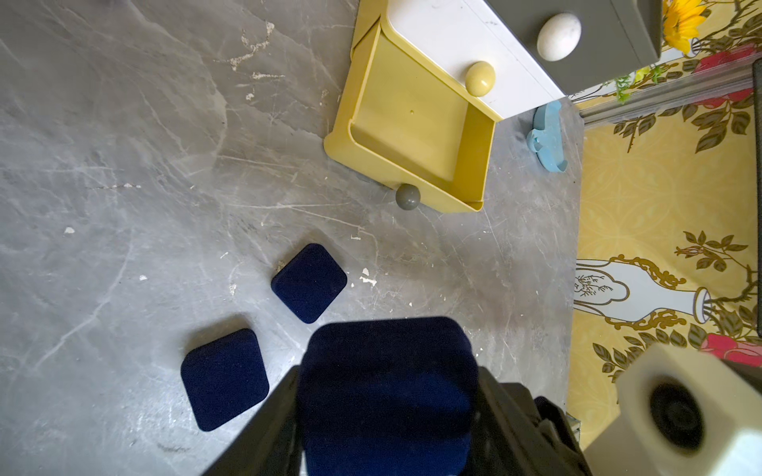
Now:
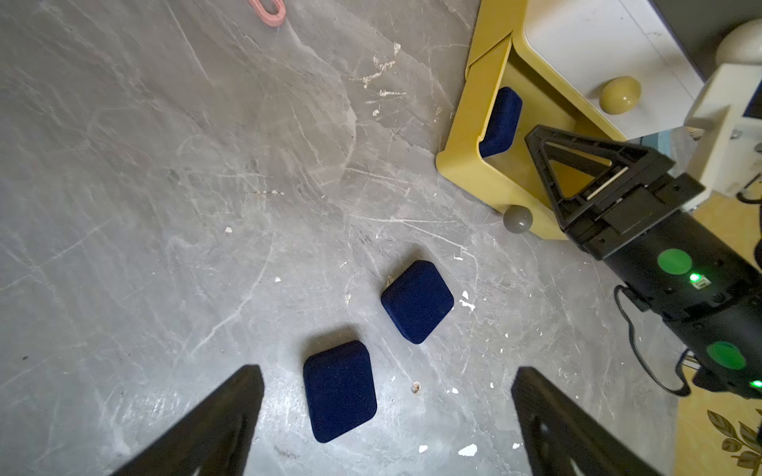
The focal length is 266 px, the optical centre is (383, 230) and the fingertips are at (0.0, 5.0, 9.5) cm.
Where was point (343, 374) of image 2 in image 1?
[225, 362]
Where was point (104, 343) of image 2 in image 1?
out of view
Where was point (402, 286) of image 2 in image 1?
[291, 271]
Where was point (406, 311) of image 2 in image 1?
[296, 294]
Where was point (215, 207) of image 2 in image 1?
[47, 206]
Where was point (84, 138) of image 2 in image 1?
out of view
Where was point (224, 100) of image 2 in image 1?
[44, 84]
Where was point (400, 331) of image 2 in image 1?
[295, 314]
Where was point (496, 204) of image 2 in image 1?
[390, 183]
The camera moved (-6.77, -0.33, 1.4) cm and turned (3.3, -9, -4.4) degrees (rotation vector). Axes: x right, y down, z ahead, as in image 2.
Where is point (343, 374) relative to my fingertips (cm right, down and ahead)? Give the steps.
Match in image 1: (225, 362)
Lens distortion: small
With the camera's turn undone = (225, 362) rotated by (-3.3, 9, 4.4) degrees = (264, 360)
Parallax in x = 264 - 343 = -79 px
Pixels from centre = 264 - 383 = -119 px
Depth = (focal length * move right - pixels from centre * move ahead) / parallax = (266 * (-6.77) - (-119) * 1.4) / (-79) = (-1800.82 - (-166.6)) / (-79) = -1634.22 / (-79) = 20.7 cm
Right of the camera ≈ -3.1 cm
Down from the camera ≈ 10.5 cm
Offset = (right, down, depth) - fingertips = (-3.1, 10.5, 20.7) - (0.0, 5.0, 9.5) = (-3.1, 5.5, 11.2) cm
Between the fingers? no
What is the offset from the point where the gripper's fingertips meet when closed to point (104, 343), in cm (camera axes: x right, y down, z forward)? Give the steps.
Match in image 1: out of view, so can't triangulate
Depth ≈ 16.8 cm
Right of the camera ≈ -17.7 cm
Down from the camera ≈ 6.7 cm
Offset = (right, down, depth) - fingertips = (-17.7, 6.7, 16.8) - (0.0, 5.0, 9.5) = (-17.7, 1.7, 7.3) cm
Between the fingers? no
